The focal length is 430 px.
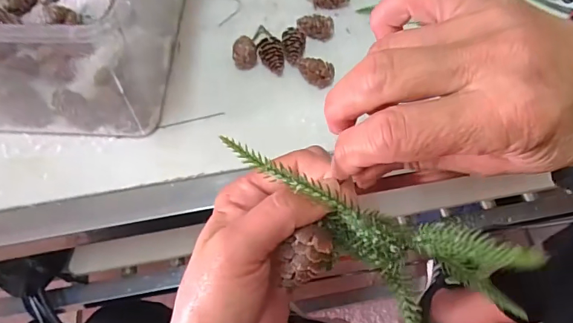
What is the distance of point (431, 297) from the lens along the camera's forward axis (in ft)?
2.757

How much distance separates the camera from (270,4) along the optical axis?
17.38 inches

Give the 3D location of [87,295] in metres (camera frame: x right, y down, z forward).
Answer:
(-0.253, 0.170, 0.547)

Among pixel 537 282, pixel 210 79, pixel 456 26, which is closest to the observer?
pixel 456 26

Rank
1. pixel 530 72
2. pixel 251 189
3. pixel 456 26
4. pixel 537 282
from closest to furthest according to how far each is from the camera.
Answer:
1. pixel 530 72
2. pixel 456 26
3. pixel 251 189
4. pixel 537 282

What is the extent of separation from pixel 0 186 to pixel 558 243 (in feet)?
1.939

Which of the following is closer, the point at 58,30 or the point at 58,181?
the point at 58,30

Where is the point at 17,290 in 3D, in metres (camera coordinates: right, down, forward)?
(-0.295, 0.141, 0.471)

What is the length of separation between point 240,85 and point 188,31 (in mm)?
81

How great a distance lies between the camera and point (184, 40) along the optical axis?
41.3cm

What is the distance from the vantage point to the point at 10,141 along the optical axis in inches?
14.28

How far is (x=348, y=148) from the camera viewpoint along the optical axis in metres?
0.172

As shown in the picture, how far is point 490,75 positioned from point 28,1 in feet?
1.429

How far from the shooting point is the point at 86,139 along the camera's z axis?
0.367m

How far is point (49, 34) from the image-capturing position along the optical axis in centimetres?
22.5

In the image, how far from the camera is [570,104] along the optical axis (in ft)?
0.478

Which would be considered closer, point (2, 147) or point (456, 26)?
point (456, 26)

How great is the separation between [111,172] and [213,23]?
0.176 m

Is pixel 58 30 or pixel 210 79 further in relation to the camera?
pixel 210 79

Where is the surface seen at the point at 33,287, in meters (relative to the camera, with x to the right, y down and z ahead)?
(-0.277, 0.137, 0.470)

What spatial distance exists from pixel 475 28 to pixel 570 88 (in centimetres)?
3.9

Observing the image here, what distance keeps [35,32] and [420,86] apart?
19.6 centimetres

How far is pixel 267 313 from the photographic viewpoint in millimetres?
220
